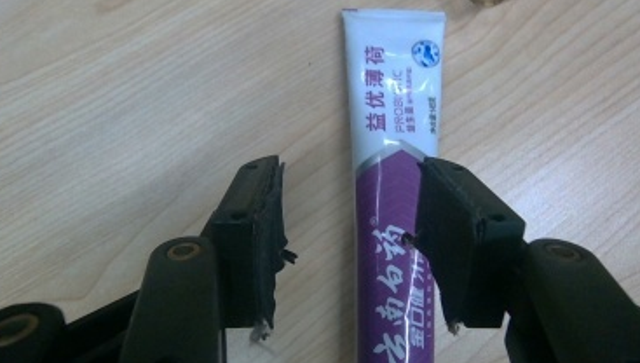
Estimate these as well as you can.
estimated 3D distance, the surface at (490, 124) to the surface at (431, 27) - 51 mm
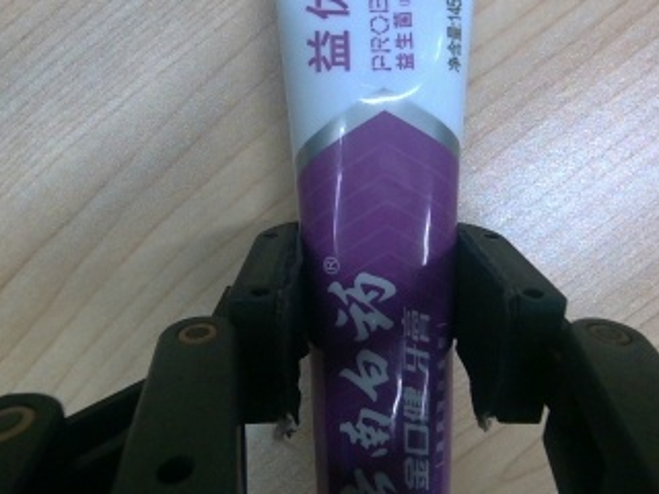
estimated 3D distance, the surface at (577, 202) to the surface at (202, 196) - 89 mm
